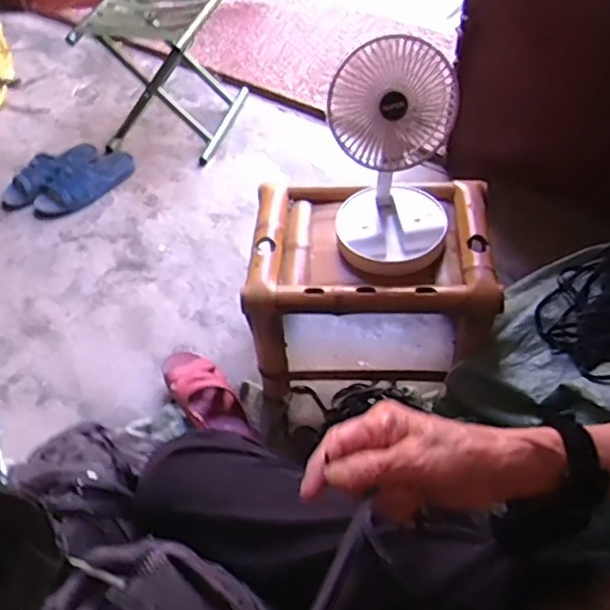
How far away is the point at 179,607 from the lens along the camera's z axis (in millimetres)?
422

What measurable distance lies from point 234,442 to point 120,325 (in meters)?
0.711

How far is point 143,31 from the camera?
1.421 meters

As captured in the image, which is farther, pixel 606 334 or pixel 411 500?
pixel 606 334

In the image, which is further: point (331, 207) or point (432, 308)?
point (331, 207)

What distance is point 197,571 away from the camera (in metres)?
0.431

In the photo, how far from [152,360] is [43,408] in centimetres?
20.0

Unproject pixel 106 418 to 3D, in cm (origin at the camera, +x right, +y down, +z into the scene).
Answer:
(-33.6, 19.1, 106.0)

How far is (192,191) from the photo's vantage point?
142.4 centimetres

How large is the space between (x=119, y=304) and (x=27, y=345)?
18.3 centimetres

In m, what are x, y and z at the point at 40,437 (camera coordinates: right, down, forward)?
(-0.440, 0.220, 1.042)

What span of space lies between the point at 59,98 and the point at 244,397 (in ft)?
3.716

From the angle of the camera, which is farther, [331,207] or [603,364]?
[331,207]

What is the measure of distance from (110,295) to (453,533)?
0.929 metres

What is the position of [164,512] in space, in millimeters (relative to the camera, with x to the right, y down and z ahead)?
(-108, 159, 481)

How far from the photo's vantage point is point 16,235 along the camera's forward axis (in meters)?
1.359

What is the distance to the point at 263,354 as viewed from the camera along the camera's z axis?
0.956 meters

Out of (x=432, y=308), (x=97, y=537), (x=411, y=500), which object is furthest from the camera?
(x=432, y=308)

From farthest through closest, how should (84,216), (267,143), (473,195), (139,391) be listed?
(267,143) → (84,216) → (139,391) → (473,195)

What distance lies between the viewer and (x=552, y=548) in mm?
440

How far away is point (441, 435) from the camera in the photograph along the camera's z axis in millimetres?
398

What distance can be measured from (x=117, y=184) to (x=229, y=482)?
1.128 metres

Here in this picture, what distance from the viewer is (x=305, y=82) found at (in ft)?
5.682
